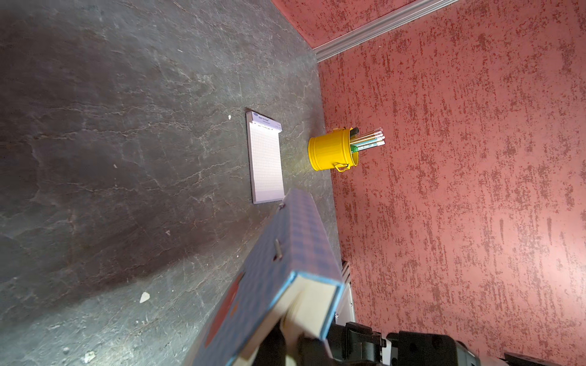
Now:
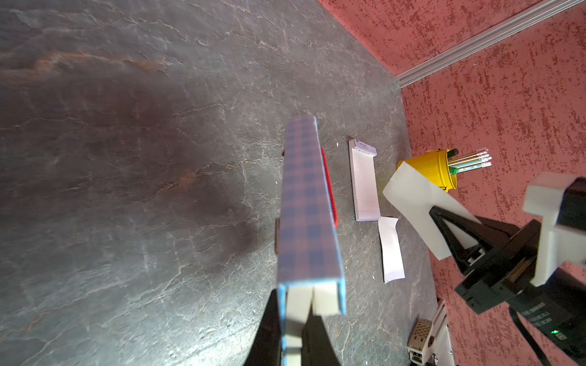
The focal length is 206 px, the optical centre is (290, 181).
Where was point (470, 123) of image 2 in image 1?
[374, 104]
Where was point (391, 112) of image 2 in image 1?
[305, 86]
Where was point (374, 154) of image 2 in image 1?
[278, 130]
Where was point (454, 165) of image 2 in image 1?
[355, 143]
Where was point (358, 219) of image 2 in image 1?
[256, 201]
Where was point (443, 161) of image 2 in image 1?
[346, 139]
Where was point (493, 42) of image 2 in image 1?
[394, 26]
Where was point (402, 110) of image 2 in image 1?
[317, 85]
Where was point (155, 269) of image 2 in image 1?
out of view
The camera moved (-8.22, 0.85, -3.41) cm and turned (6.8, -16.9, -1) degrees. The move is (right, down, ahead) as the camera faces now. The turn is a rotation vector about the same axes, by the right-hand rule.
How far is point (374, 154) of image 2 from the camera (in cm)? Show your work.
In image 1: (278, 130)
Lens distortion: small
With the camera's turn undone = (278, 130) rotated by (-6.8, 16.9, 1) degrees = (340, 155)
Disparity in x = 340 − 374 = -34 px
Pixels from centre = 340 − 290 = 50 px
Depth = (focal length × move right − pixels from centre × move ahead) ÷ disparity = (206 × (-8.22) − 50 × (-3.41)) ÷ (-34) = (-1693.32 − (-170.5)) ÷ (-34) = -1522.82 ÷ (-34) = 44.8 cm
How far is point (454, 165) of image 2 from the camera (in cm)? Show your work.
In image 1: (355, 143)
Lens distortion: small
With the camera's turn undone = (355, 143) rotated by (-6.8, 16.9, 1) degrees = (430, 166)
Disparity in x = 430 − 454 = -24 px
Pixels from centre = 430 − 290 = 140 px
Depth = (focal length × move right − pixels from centre × move ahead) ÷ disparity = (206 × (-8.22) − 140 × (-3.41)) ÷ (-24) = (-1693.32 − (-477.4)) ÷ (-24) = -1215.92 ÷ (-24) = 50.7 cm
